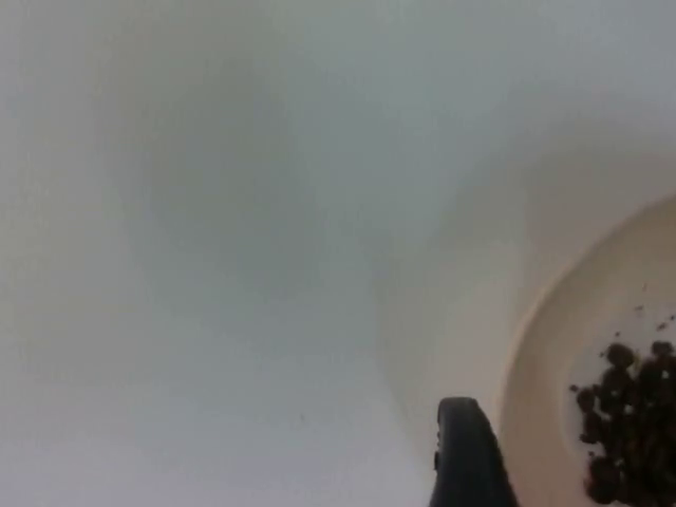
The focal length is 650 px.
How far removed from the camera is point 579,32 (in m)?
0.233

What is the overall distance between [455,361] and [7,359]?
16.5 centimetres

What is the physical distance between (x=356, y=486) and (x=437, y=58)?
6.24 inches

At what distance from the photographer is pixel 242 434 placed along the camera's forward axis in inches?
9.43

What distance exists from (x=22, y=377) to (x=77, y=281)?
0.134 feet

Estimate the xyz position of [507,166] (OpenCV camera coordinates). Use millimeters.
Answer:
(60, -36, 235)

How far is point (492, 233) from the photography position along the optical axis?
0.236m

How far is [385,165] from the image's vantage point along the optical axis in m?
0.236

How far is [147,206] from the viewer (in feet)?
0.782

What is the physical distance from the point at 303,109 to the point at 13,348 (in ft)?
0.453

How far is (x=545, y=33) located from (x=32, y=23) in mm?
185

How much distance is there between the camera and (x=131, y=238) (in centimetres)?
23.9

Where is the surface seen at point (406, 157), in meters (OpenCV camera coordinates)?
(0.023, -0.039, 0.236)

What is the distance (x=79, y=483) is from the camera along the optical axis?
24.1cm

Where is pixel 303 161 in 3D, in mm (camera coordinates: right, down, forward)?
(-14, -38, 237)

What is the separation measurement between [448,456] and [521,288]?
0.152 meters

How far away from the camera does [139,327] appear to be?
9.43 inches

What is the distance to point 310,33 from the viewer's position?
0.235 metres
